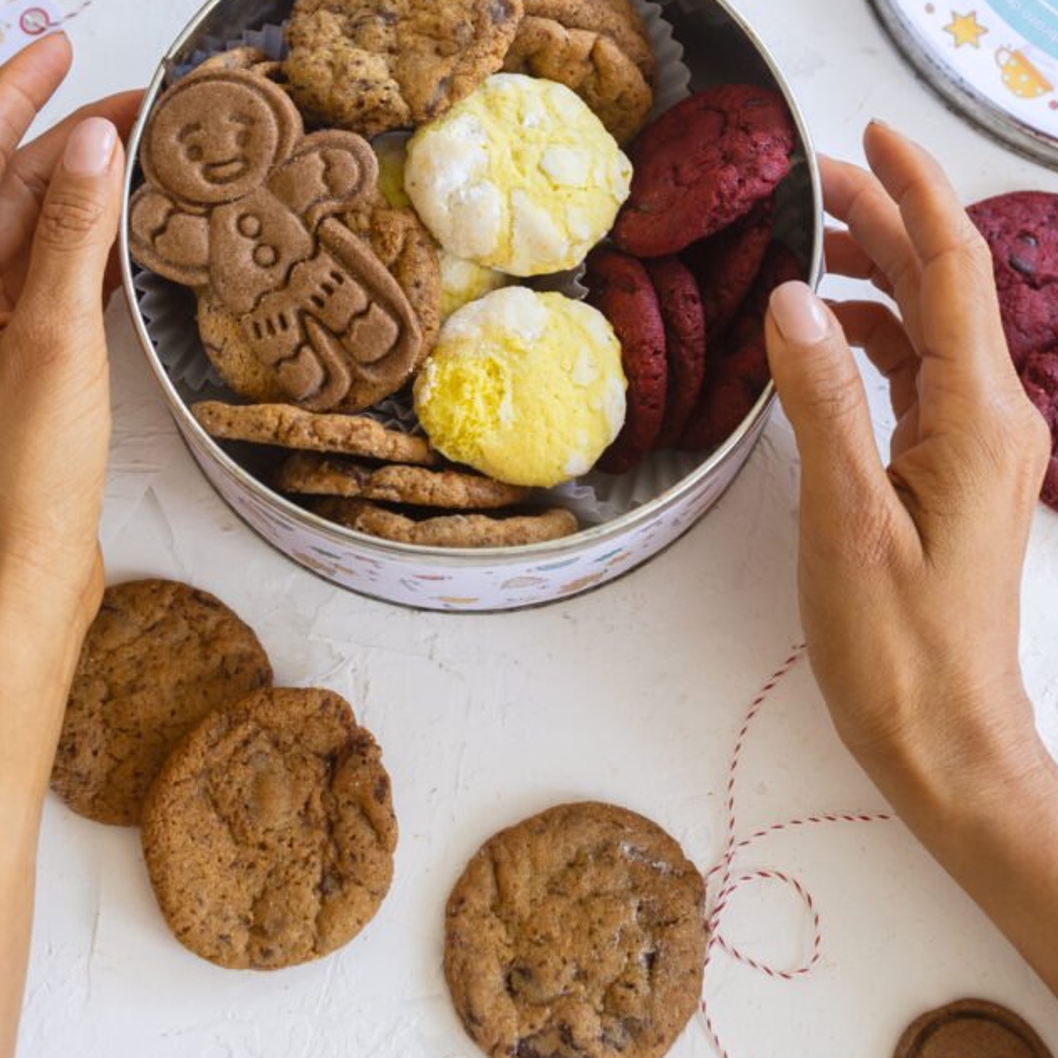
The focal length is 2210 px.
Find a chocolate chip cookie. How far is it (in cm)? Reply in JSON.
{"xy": [272, 830], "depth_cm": 61.4}
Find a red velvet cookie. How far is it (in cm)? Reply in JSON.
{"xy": [637, 351], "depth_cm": 60.5}
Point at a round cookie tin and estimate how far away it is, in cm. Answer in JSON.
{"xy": [498, 564], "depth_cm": 57.1}
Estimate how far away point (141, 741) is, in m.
0.627
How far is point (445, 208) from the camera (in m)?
0.606
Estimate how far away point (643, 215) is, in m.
0.617
